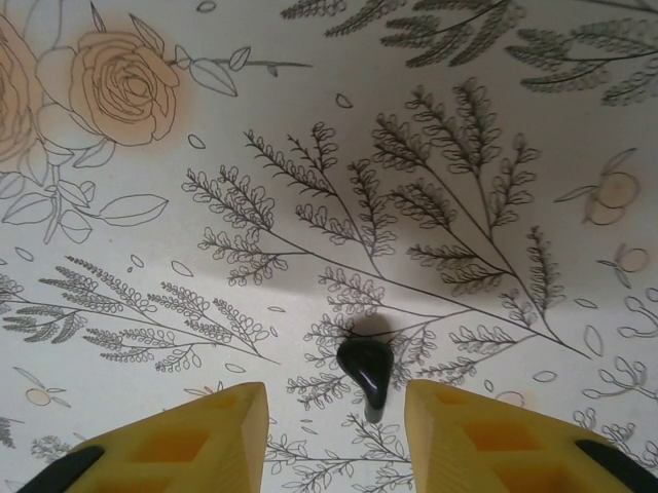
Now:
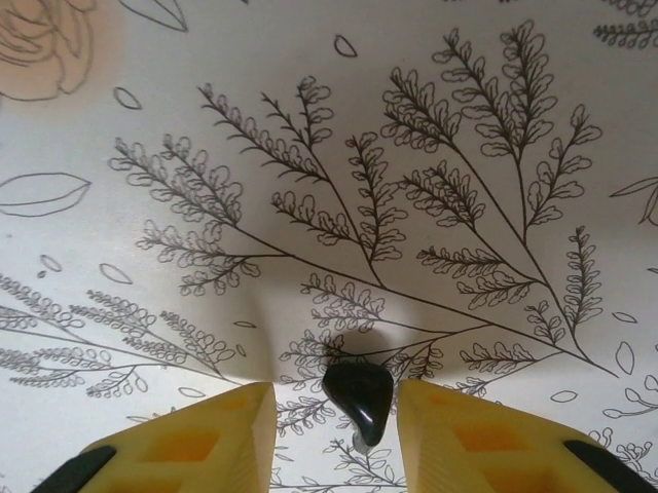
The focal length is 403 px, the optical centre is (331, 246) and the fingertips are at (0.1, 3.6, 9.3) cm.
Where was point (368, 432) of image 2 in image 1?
[372, 396]
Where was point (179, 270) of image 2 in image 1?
[228, 265]
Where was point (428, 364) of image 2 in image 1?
[424, 344]
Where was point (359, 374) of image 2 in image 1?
[366, 350]
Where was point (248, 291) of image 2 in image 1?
[278, 281]
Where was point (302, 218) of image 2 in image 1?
[318, 223]
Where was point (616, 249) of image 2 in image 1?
[567, 244]
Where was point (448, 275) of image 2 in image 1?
[433, 268]
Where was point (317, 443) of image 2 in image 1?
[336, 417]
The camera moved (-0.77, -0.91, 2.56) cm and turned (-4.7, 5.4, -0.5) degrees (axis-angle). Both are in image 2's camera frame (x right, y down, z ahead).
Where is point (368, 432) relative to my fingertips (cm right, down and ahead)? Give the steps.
Same point in image 1: (372, 396)
Lens distortion: small
With the camera's turn undone = (372, 396) rotated by (4.7, -5.4, 0.5) degrees = (332, 359)
Disparity in y = 359 − 432 = -73 px
Pixels from centre = 359 − 246 = 113 px
Depth = (focal length × move down − pixels from centre × move ahead) ÷ disparity = (403 × (-0.91) − 113 × 2.56) ÷ (-73) = (-366.73 − 289.28) ÷ (-73) = -656.01 ÷ (-73) = 9.0 cm
Right of the camera = (x − centre x) × depth ÷ focal length = (368 − 331) × 9.0 ÷ 403 = 0.8 cm
Down from the camera = (y − centre y) × depth ÷ focal length = (432 − 246) × 9.0 ÷ 403 = 4.2 cm
Offset = (right, down, depth) − fingertips = (0.8, 4.2, 9.0) − (0.1, 3.6, 9.3) = (0.7, 0.6, -0.3) cm
Would the fingertips close on that exact spot? yes
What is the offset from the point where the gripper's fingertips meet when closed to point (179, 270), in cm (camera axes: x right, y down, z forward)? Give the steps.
Same point in image 1: (228, 265)
Lens distortion: small
With the camera's turn undone = (228, 265) rotated by (4.7, -5.4, 0.5) degrees = (186, 231)
Disparity in y = 231 − 270 = -39 px
Pixels from centre = 231 − 246 = -15 px
Depth = (focal length × move down − pixels from centre × move ahead) ÷ disparity = (403 × (-0.91) − (-15) × 2.56) ÷ (-39) = (-366.73 − (-38.4)) ÷ (-39) = -328.33 ÷ (-39) = 8.4 cm
Right of the camera = (x − centre x) × depth ÷ focal length = (179 − 331) × 8.4 ÷ 403 = -3.2 cm
Down from the camera = (y − centre y) × depth ÷ focal length = (270 − 246) × 8.4 ÷ 403 = 0.5 cm
Offset = (right, down, depth) − fingertips = (-3.2, 0.5, 8.4) − (0.1, 3.6, 9.3) = (-3.3, -3.1, -0.9) cm
Would the fingertips close on that exact spot? no
